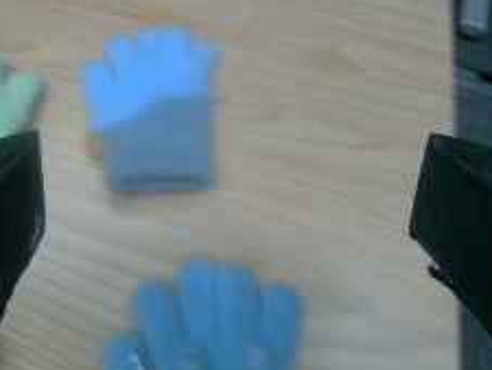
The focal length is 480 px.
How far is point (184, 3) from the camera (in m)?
0.359
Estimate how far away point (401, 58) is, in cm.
33.5
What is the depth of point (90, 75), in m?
0.301
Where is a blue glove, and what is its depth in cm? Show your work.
Location: (211, 351)
Opposite edges: (143, 329), (298, 329)
Size in pixels = 298 - 143 = 155 px
Actual size ≈ 6.9 cm
Depth = focal length * actual size / size in pixels = 480 * 6.9 / 155 = 21.4 cm
